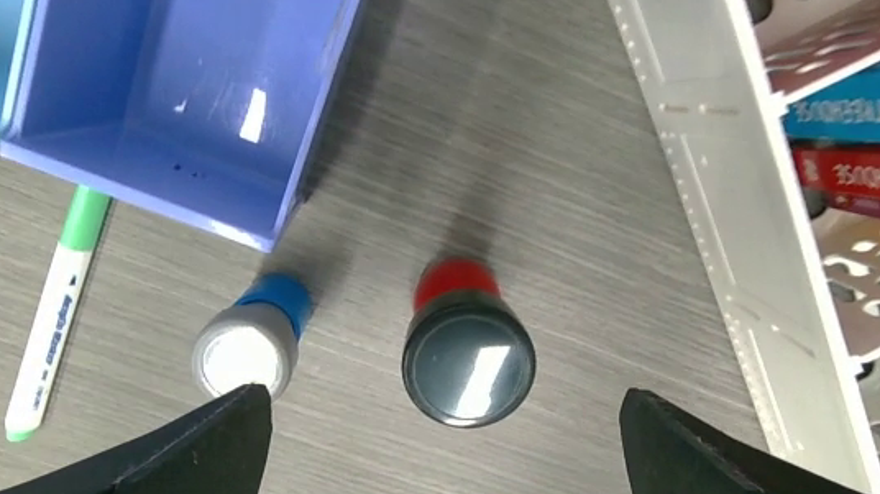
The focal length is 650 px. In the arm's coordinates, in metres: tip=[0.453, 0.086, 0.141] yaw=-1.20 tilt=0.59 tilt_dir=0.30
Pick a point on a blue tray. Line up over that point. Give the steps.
Blue tray: at (186, 43)
Going straight down, the gripper lands at: (437, 334)
Offset right in the picture: about -0.089 m
Offset up in the picture: about 0.088 m
Picture right, in the arm's axes = (cos(yaw), sin(yaw)) = (cos(-1.20), sin(-1.20)) = (0.362, -0.932)
Picture up, in the arm's axes = (-sin(yaw), cos(yaw)) = (0.932, 0.362)
Move = offset right * picture right + offset up * picture up = -0.089 * (0.362, -0.932) + 0.088 * (0.932, 0.362) = (0.050, 0.115) m
New position = tip + move = (0.453, 0.086) + (0.050, 0.115) = (0.503, 0.201) m
Distance to move = sqrt(0.050^2 + 0.115^2) = 0.125 m
Lined up to begin with (within 0.02 m)? 0.125 >= 0.02, so no
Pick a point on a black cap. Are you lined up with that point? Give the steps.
Black cap: at (468, 366)
Going straight down, the gripper lands at: (437, 334)
Offset right in the picture: about 0.010 m
Offset up in the picture: about -0.010 m
Picture right, in the arm's axes = (cos(yaw), sin(yaw)) = (cos(-1.20), sin(-1.20)) = (0.362, -0.932)
Picture up, in the arm's axes = (-sin(yaw), cos(yaw)) = (0.932, 0.362)
Move = offset right * picture right + offset up * picture up = 0.010 * (0.362, -0.932) + (-0.010) * (0.932, 0.362) = (-0.006, -0.013) m
New position = tip + move = (0.453, 0.086) + (-0.006, -0.013) = (0.447, 0.073) m
Distance to move = sqrt((-0.006)^2 + (-0.013)^2) = 0.014 m
Lined up (within 0.02 m)? 0.014 < 0.02, so yes
